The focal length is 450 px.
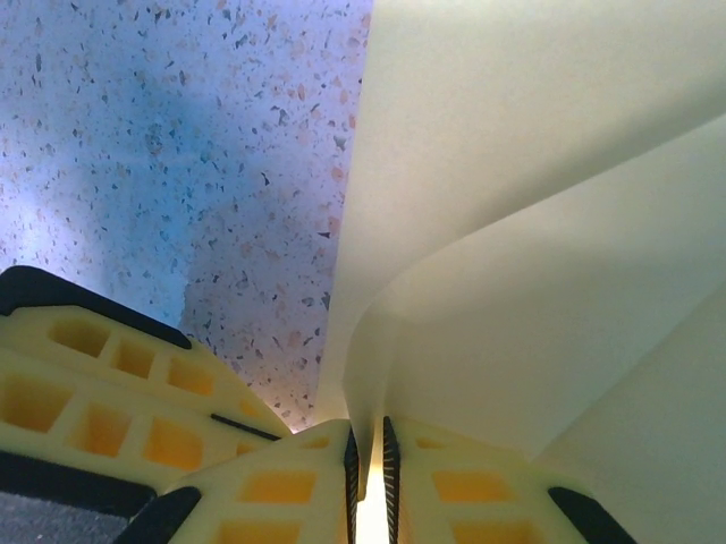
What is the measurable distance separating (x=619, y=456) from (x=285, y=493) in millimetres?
59

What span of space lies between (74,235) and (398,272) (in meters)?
0.125

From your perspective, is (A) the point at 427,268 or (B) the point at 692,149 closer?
(B) the point at 692,149

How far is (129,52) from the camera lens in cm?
12.7

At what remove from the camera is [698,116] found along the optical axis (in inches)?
2.59

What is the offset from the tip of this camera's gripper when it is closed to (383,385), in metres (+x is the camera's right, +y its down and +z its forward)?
(0.003, -0.010, 0.007)

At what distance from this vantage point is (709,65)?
65 mm

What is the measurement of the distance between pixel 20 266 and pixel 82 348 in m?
0.023

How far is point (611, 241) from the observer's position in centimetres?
7.3

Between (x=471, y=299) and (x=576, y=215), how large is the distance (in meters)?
0.024

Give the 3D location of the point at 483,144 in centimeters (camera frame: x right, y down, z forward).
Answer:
(2.2, -2.4, 8.2)

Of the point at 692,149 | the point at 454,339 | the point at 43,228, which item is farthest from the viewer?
the point at 43,228

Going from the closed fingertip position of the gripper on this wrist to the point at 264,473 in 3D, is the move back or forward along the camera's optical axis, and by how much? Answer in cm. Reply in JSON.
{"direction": "back", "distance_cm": 2.3}

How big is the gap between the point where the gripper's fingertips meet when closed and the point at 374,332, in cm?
2.3

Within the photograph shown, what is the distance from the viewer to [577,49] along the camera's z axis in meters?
0.072

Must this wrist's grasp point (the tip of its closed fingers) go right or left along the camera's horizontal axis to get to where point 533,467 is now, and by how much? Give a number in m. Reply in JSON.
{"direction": "right", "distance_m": 0.025}

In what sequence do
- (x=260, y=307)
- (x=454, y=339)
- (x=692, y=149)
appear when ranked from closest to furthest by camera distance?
(x=692, y=149)
(x=454, y=339)
(x=260, y=307)

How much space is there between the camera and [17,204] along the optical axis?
17.0 centimetres

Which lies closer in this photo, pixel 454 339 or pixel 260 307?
pixel 454 339

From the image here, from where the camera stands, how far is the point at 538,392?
0.273ft

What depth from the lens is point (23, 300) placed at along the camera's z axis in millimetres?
85

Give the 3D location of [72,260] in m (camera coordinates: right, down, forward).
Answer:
(-0.104, -0.006, 0.157)

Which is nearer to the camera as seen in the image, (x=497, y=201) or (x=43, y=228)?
(x=497, y=201)

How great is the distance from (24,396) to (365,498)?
2.86 inches

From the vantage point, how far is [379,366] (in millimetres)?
100

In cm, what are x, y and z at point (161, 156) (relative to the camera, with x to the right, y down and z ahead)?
(-5.8, -3.4, 12.7)
